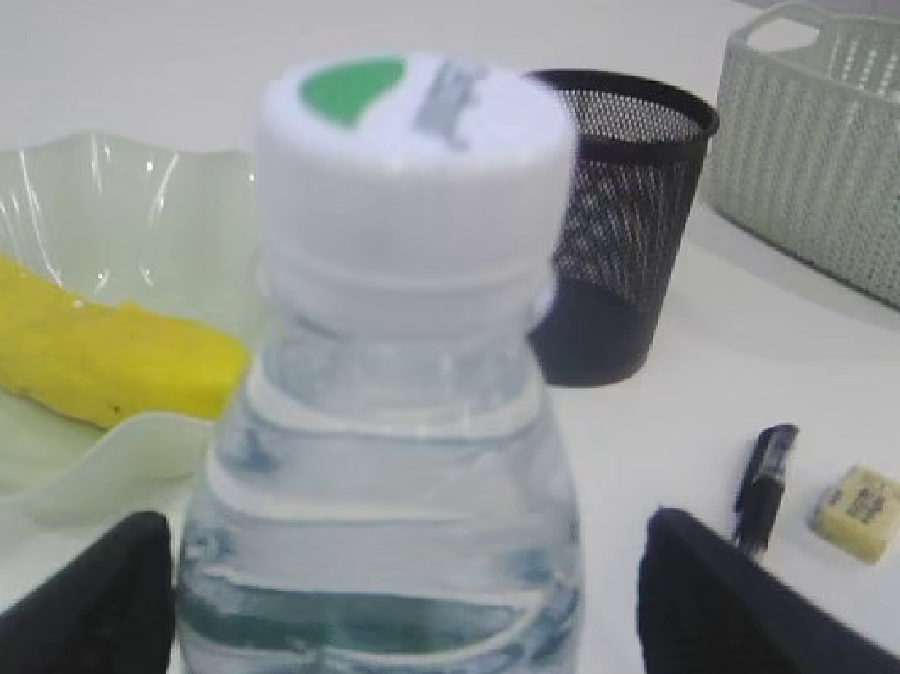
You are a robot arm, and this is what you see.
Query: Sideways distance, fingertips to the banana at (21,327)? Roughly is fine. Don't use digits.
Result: Left five inches
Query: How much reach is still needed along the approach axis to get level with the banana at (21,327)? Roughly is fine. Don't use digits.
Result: Seven inches
